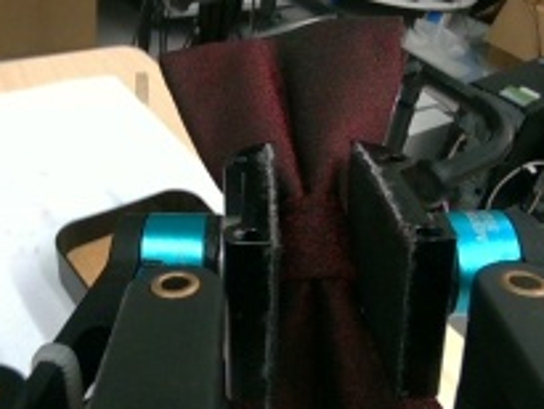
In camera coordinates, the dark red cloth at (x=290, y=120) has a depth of 12.7 cm.
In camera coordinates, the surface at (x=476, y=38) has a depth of 266.7 cm.
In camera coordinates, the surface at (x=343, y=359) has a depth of 9.7 cm.
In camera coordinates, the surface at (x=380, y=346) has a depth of 9.2 cm.
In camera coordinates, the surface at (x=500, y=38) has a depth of 240.6 cm.
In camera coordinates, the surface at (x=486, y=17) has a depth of 292.0 cm.
